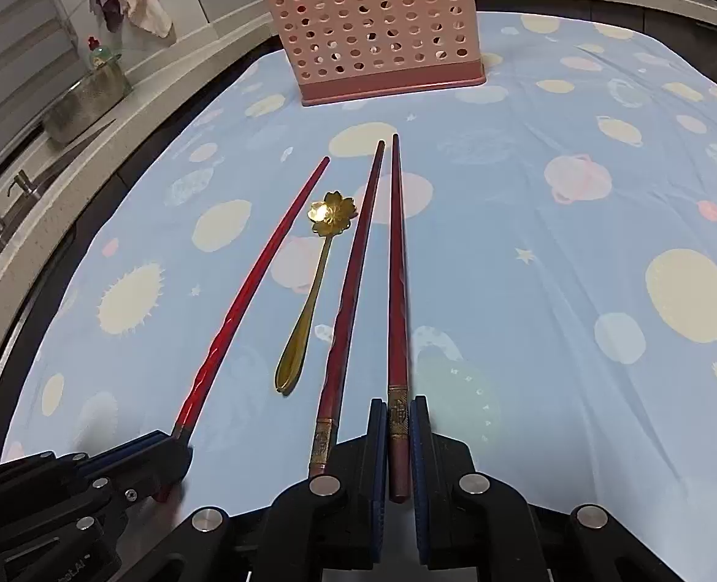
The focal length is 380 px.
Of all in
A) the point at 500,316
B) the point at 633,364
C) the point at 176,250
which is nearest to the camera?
the point at 633,364

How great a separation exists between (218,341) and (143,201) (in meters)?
0.234

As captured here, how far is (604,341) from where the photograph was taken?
0.128 meters

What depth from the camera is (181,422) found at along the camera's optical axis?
16.2 cm

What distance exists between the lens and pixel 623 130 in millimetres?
208

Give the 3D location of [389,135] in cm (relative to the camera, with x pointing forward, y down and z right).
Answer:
(26.7, -11.7, 2.1)

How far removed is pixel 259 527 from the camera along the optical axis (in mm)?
68

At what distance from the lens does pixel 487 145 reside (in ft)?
0.751

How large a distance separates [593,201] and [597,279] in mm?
57

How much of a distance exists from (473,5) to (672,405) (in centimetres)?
32.3

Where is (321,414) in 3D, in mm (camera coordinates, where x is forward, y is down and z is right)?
(145, 49, -15)

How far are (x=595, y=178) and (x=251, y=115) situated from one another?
34.2 cm

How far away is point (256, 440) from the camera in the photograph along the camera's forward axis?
0.483 ft

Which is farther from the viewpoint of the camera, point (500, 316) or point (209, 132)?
point (209, 132)

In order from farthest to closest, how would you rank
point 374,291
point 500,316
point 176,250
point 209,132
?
1. point 209,132
2. point 176,250
3. point 374,291
4. point 500,316

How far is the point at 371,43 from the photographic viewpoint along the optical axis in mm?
288

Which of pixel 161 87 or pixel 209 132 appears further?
pixel 161 87

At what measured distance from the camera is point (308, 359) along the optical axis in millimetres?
165

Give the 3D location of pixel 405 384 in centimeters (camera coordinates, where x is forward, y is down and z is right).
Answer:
(14.1, 3.5, 1.8)

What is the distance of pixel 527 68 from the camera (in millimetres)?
302

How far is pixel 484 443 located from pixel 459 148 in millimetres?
188

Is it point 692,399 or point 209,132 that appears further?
point 209,132

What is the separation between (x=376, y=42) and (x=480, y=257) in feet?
0.784
